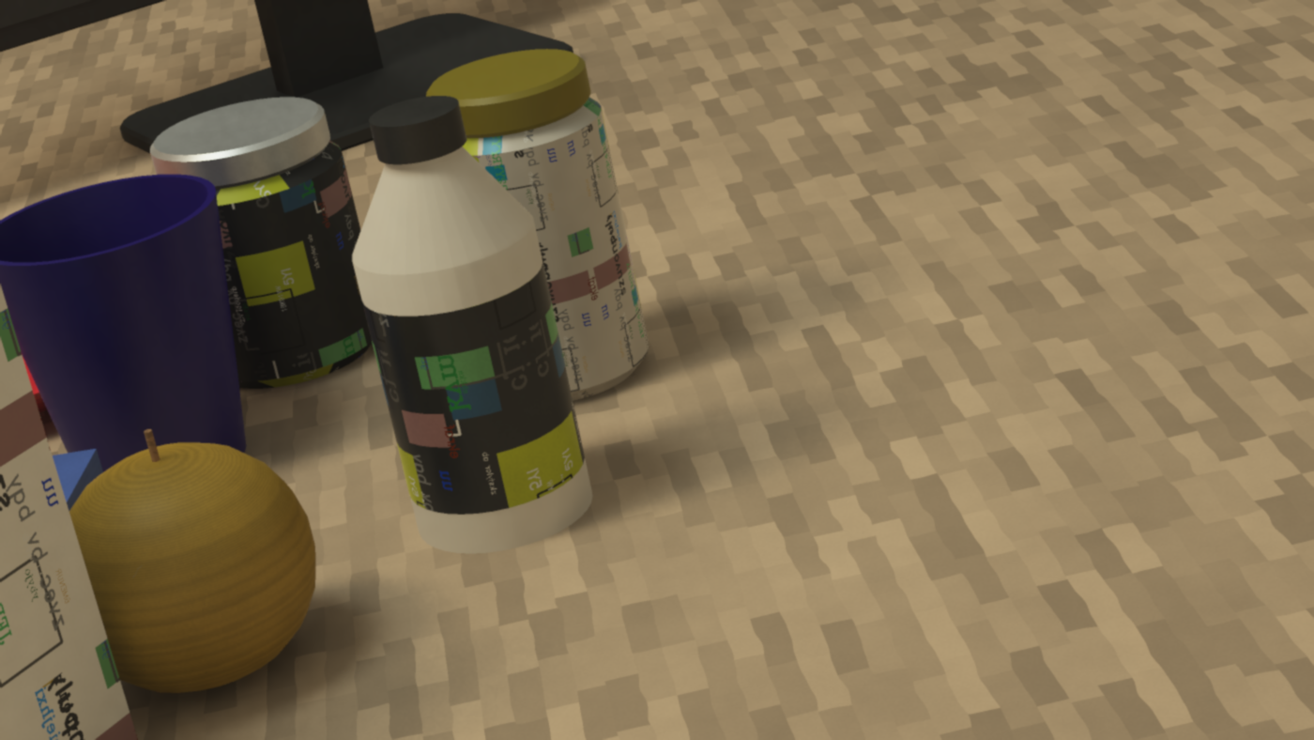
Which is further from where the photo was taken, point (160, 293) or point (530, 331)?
point (160, 293)

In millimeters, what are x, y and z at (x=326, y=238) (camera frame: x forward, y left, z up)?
(1039, 132, 52)

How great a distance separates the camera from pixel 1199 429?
86.5 centimetres

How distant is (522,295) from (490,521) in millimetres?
79

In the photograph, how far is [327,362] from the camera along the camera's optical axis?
105.0 centimetres

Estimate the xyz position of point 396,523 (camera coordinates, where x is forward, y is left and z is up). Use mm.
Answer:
(914, 92, -54)

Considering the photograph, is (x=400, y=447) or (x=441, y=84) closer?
(x=400, y=447)

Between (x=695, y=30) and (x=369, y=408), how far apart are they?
1.588 feet

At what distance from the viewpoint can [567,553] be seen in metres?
0.867

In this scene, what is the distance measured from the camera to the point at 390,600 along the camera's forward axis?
2.818ft

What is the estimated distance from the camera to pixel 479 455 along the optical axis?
0.864m

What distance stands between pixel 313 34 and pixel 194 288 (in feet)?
1.620

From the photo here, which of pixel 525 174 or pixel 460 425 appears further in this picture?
pixel 525 174

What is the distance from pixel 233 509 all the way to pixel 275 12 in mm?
660

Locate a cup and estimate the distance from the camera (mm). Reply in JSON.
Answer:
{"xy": [126, 314], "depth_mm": 935}

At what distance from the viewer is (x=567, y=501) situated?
34.79 inches

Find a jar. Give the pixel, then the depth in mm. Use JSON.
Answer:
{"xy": [279, 234], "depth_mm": 1026}

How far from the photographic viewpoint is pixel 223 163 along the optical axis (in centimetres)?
101.6

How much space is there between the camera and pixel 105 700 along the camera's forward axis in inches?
30.64
